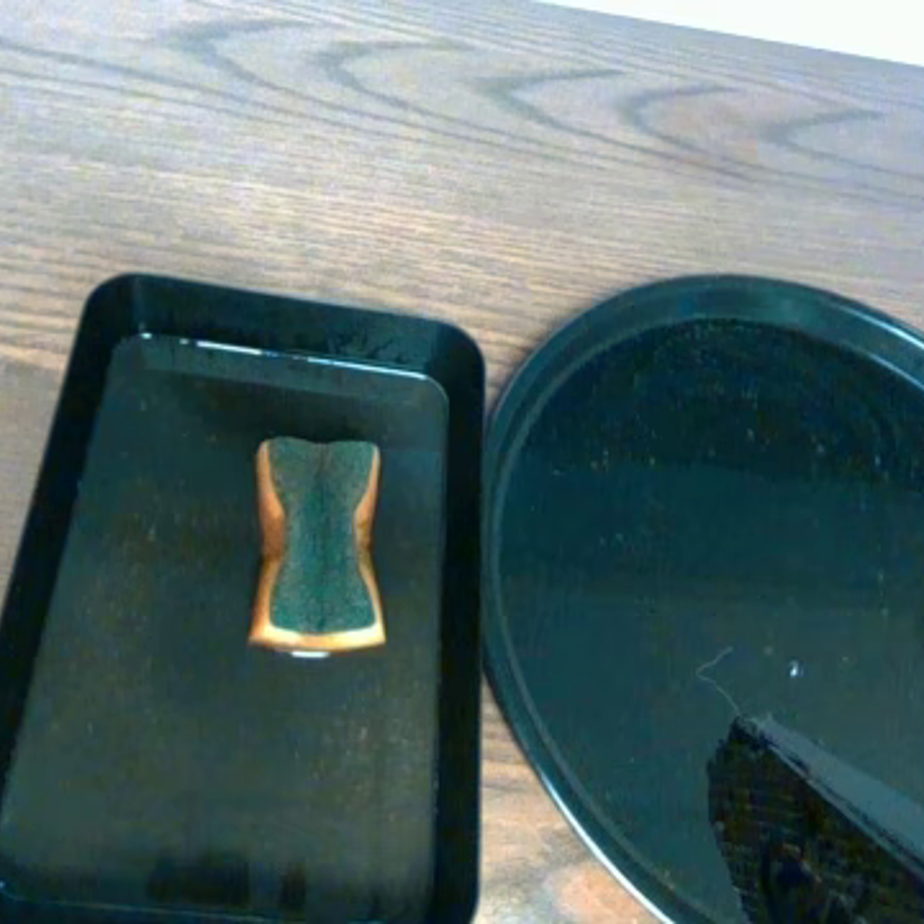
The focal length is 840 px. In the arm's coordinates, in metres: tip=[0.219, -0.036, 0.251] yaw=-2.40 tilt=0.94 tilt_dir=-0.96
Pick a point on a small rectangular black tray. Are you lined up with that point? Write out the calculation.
Small rectangular black tray: pixel (239, 781)
Spot straight below the gripper: (235, 847)
Gap right in the image ~ 0.000 m
Gap up in the image ~ 0.025 m
Image right, in the arm's axes = (cos(yaw), sin(yaw)) = (cos(-2.40), sin(-2.40)) = (-0.737, -0.675)
Image up, in the arm's axes = (-sin(yaw), cos(yaw)) = (0.675, -0.737)
Move = gap right * image right + gap up * image up = 0.000 * (-0.737, -0.675) + 0.025 * (0.675, -0.737) = (0.017, -0.018) m
Target = tip + move = (0.219, -0.036) + (0.017, -0.018) = (0.236, -0.054) m
Length of the move = sqrt(0.017**2 + (-0.018)**2) = 0.025 m
Lined up (within 0.02 m)? 0.025 >= 0.02, so no
